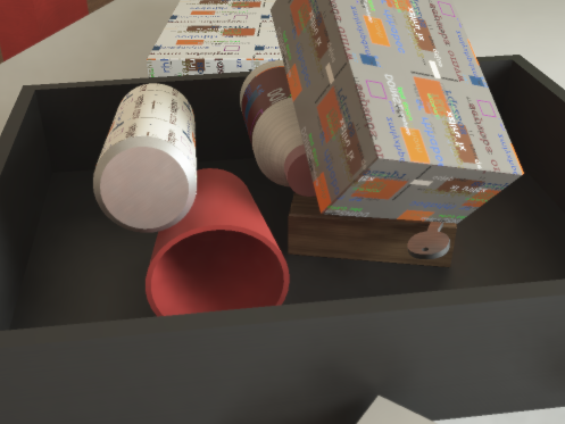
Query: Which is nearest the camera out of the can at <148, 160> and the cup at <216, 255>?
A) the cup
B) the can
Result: B) the can
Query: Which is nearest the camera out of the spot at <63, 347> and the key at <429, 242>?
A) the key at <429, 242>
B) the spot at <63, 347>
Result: B) the spot at <63, 347>
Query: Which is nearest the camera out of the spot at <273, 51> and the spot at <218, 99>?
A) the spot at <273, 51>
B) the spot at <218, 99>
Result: B) the spot at <218, 99>
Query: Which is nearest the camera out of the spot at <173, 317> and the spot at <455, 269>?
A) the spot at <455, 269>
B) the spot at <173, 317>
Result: B) the spot at <173, 317>
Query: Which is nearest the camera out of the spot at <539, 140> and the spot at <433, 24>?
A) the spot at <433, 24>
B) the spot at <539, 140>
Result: A) the spot at <433, 24>
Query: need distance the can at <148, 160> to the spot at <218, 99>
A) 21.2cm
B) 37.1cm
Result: A) 21.2cm
